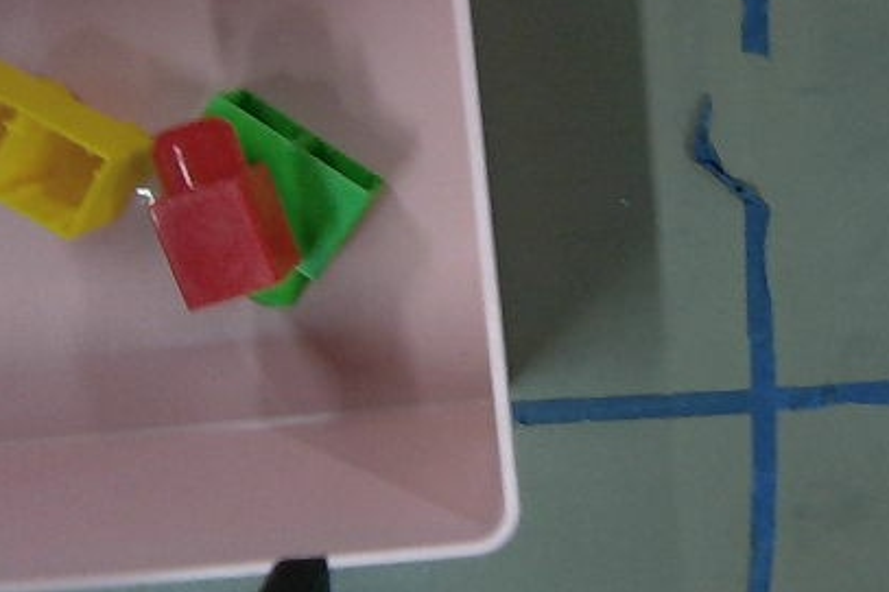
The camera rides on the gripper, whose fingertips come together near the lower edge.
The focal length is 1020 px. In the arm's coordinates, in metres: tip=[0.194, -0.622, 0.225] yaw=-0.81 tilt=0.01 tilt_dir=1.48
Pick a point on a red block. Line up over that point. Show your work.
Red block: pixel (217, 215)
Spot straight below the gripper: (597, 299)
Gap right in the image ≈ -0.120 m
Gap up in the image ≈ 0.042 m
Image right, in the arm's axes = (cos(yaw), sin(yaw)) = (cos(-0.81), sin(-0.81)) = (0.689, -0.724)
Image up, in the arm's axes = (-sin(yaw), cos(yaw)) = (0.724, 0.689)
Move = gap right × image right + gap up × image up = -0.120 × (0.689, -0.724) + 0.042 × (0.724, 0.689) = (-0.052, 0.116) m
Goal = tip + move = (0.194, -0.622) + (-0.052, 0.116) = (0.142, -0.506) m
Length of the move = √((-0.052)² + 0.116²) = 0.127 m
Lined up before moving (within 0.02 m)? 0.127 ≥ 0.02, so no
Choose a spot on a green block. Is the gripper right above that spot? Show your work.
Green block: pixel (328, 188)
Spot straight below the gripper: (597, 299)
Gap right in the image ≈ -0.092 m
Gap up in the image ≈ 0.047 m
Image right, in the arm's axes = (cos(yaw), sin(yaw)) = (cos(-0.81), sin(-0.81)) = (0.689, -0.724)
Image up, in the arm's axes = (-sin(yaw), cos(yaw)) = (0.724, 0.689)
Move = gap right × image right + gap up × image up = -0.092 × (0.689, -0.724) + 0.047 × (0.724, 0.689) = (-0.029, 0.099) m
Goal = tip + move = (0.194, -0.622) + (-0.029, 0.099) = (0.165, -0.523) m
Length of the move = √((-0.029)² + 0.099²) = 0.103 m
Lined up (within 0.02 m)? 0.103 ≥ 0.02, so no
